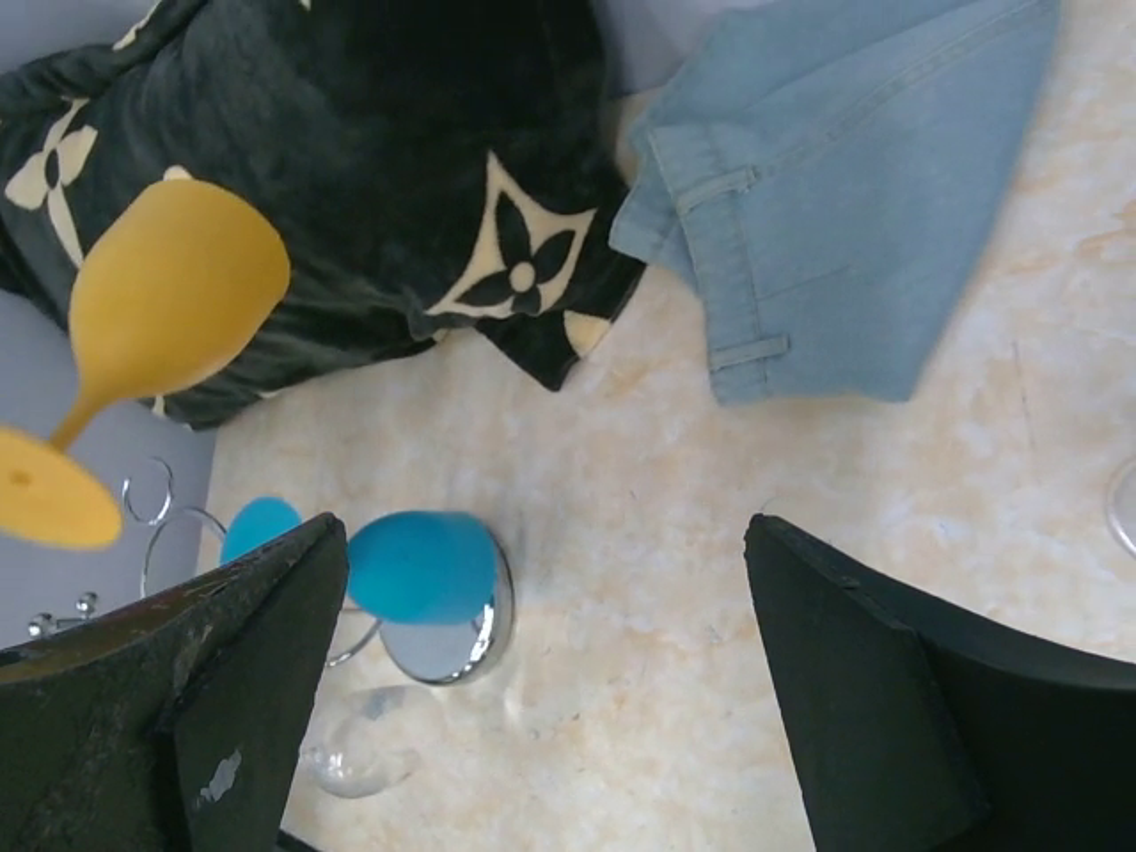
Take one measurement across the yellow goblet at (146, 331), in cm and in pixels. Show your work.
Physical span ≈ 17.3 cm
Opposite edges: (8, 532), (238, 198)
Span in the image = √((238 − 8)² + (532 − 198)²) = 406 px
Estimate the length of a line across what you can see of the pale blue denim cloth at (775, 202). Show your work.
Physical span ≈ 24.7 cm
Opposite edges: (625, 202), (1000, 202)
Span in the image = 1000 − 625 = 375 px
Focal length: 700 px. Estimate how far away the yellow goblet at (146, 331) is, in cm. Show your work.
Distance from the camera = focal length × physical span / span in the image = 700 × 17.3 / 406 = 29.8 cm
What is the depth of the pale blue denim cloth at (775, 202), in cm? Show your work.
Distance from the camera = focal length × physical span / span in the image = 700 × 24.7 / 375 = 46.1 cm
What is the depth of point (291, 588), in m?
0.12
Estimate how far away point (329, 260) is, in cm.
51.3
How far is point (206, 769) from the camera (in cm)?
8.9
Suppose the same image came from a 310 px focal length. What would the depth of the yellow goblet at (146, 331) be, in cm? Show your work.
Distance from the camera = focal length × physical span / span in the image = 310 × 17.3 / 406 = 13.2 cm
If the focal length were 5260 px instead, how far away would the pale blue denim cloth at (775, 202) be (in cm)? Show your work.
Distance from the camera = focal length × physical span / span in the image = 5260 × 24.7 / 375 = 346.5 cm
